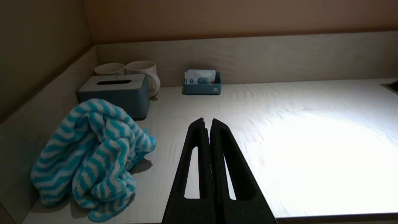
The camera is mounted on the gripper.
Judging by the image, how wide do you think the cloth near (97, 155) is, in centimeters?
Approximately 14.4cm.
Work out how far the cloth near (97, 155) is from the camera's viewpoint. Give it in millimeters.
Approximately 374mm.
